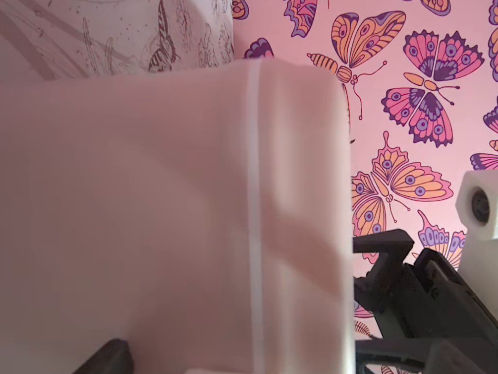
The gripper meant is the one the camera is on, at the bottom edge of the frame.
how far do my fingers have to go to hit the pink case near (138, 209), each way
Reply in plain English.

You'd move 0.04 m left, 0.04 m up and 0.02 m forward.

